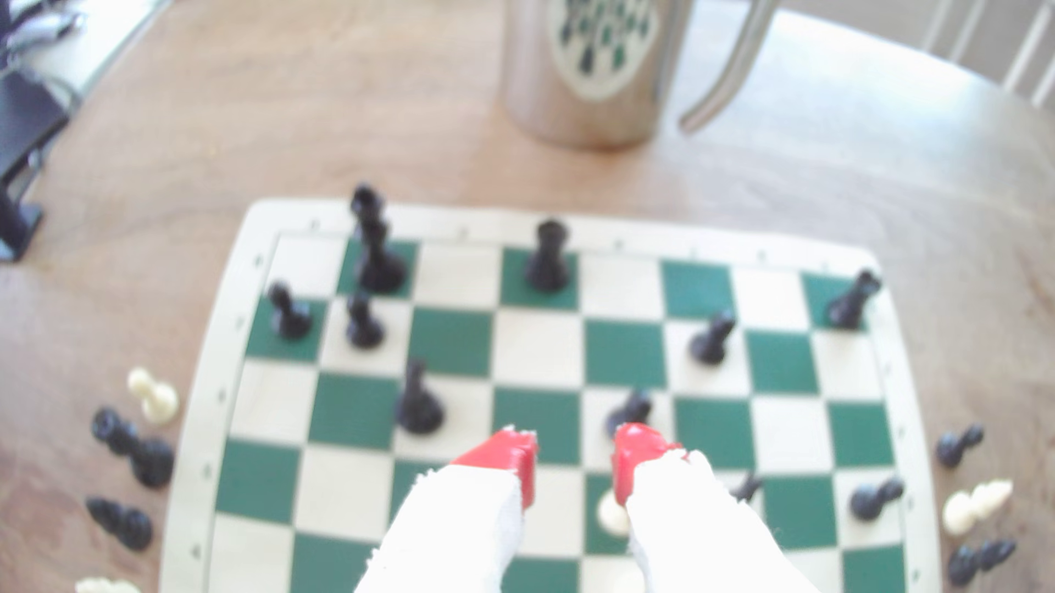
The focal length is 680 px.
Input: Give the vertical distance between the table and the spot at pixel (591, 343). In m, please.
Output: 0.000 meters
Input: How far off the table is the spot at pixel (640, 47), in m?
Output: 0.069 meters
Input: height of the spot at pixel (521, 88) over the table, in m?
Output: 0.027 meters
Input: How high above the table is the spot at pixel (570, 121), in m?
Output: 0.018 meters
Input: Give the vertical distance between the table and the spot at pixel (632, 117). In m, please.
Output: 0.022 meters
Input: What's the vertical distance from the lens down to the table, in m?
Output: 0.253 meters
